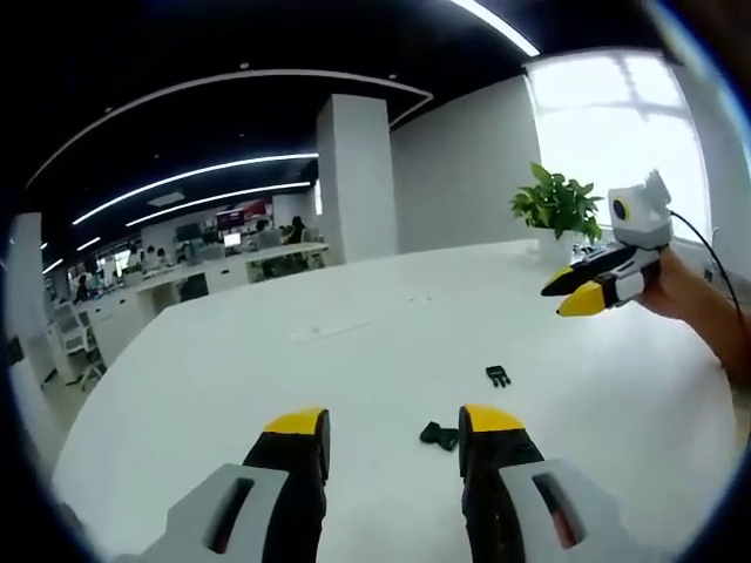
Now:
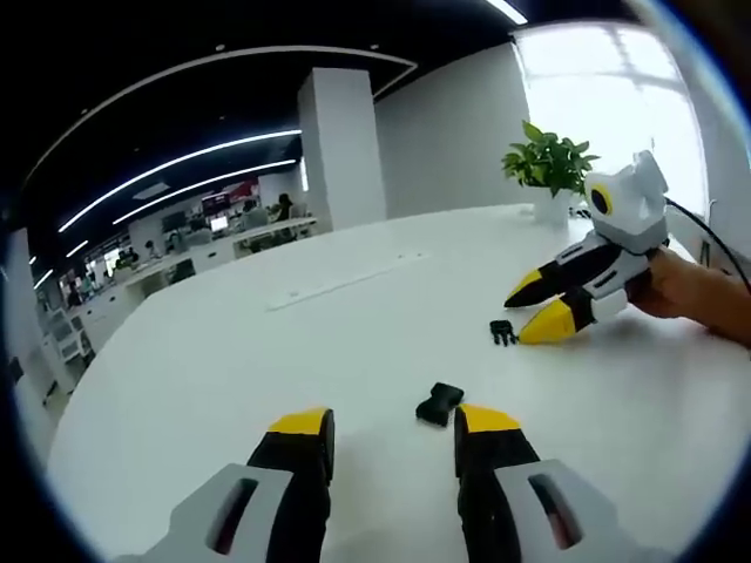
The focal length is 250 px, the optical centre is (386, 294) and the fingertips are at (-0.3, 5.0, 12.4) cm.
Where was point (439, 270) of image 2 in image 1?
[447, 314]
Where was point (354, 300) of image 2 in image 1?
[369, 340]
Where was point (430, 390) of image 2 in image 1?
[427, 426]
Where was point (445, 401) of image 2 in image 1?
[444, 436]
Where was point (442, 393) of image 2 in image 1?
[440, 432]
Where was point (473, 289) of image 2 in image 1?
[476, 332]
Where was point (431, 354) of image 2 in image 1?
[435, 391]
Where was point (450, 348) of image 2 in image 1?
[451, 386]
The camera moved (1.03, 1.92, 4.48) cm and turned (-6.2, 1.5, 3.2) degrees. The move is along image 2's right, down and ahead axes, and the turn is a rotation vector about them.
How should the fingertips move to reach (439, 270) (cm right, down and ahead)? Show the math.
Same point in image 1: (447, 314)
Lens distortion: small
Corrected for the turn = (447, 314) rotated by (6.2, -1.5, -3.2) degrees = (440, 284)
Parallax in y = 284 - 270 = 14 px
Pixels from centre = 284 - 294 = -10 px
Depth = (focal length × move down - pixels from centre × move ahead) / parallax = (250 × 1.92 - (-10) × 4.48) / 14 = (480 - (-44.8)) / 14 = 524.8 / 14 = 37.5 cm
Right of the camera ≈ 8.1 cm
Down from the camera ≈ -3.7 cm
From the fingertips = (right, down, depth) - fingertips = (8.1, -3.7, 37.5) - (-0.3, 5.0, 12.4) = (8.4, -8.7, 25.1) cm
Would closing now pinch that exact spot? no
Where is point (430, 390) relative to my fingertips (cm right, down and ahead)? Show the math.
Same point in image 1: (427, 426)
Lens distortion: too large to triangulate
Depth by eye ≈ 14.4 cm
Right of the camera ≈ 2.7 cm
Down from the camera ≈ 5.9 cm
From the fingertips = (right, down, depth) - fingertips = (2.7, 5.9, 14.4) - (-0.3, 5.0, 12.4) = (3.0, 0.9, 2.0) cm
Would closing now pinch that exact spot? no
